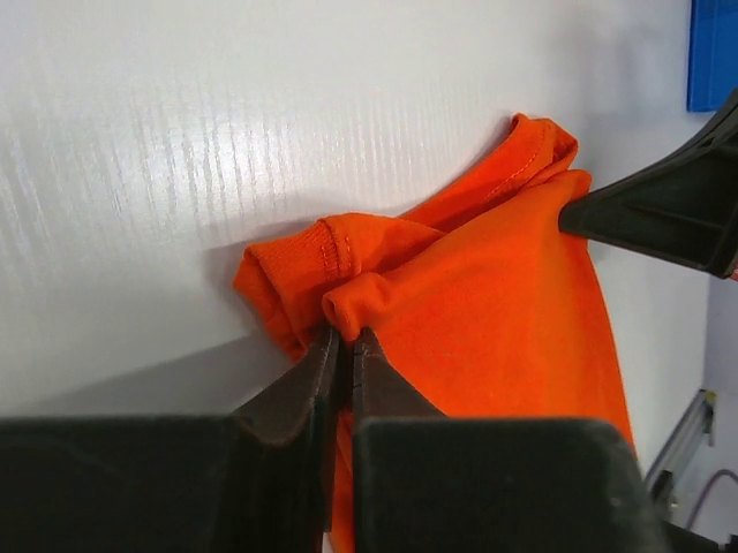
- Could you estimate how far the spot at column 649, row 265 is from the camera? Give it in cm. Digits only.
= 41.4
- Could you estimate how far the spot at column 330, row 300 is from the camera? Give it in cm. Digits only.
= 13.9
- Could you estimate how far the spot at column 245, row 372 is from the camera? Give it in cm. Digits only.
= 14.1
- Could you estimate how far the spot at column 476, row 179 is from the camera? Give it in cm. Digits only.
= 20.9
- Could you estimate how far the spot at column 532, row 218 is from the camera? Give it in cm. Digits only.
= 21.8
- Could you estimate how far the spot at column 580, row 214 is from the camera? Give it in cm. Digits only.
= 25.0
